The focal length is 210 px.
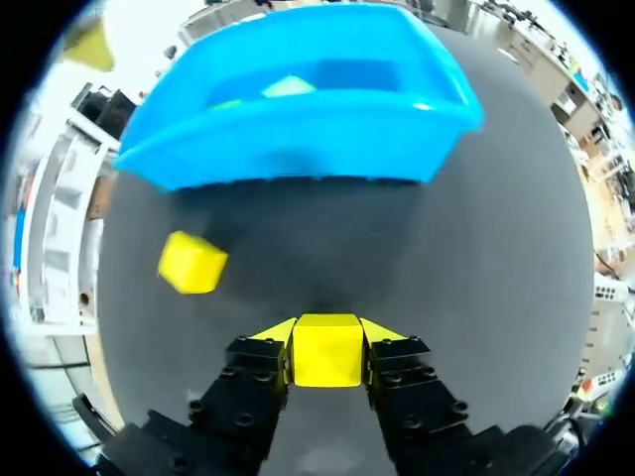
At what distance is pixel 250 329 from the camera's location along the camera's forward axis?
0.415 feet

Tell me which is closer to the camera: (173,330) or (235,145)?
(235,145)

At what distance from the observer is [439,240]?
123 millimetres

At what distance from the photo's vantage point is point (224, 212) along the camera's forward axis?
0.144 metres

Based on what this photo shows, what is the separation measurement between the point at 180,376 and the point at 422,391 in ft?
0.638

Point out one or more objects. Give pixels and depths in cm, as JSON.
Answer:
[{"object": "yellow cube", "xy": [327, 349], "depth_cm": 8.5}]

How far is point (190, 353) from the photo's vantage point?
12.8 centimetres

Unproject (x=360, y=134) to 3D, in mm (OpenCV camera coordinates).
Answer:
(15, -50, 86)

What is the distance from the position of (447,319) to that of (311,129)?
13.6 centimetres

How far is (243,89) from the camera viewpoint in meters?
0.164

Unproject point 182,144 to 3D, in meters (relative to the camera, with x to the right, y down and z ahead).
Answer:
(-0.082, -0.056, 0.087)

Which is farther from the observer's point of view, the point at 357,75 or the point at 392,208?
the point at 357,75

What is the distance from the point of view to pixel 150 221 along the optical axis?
156 mm

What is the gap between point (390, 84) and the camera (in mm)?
146

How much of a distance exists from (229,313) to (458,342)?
160 mm

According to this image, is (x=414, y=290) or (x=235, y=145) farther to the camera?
(x=414, y=290)

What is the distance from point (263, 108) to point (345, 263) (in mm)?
97

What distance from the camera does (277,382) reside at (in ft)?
0.204
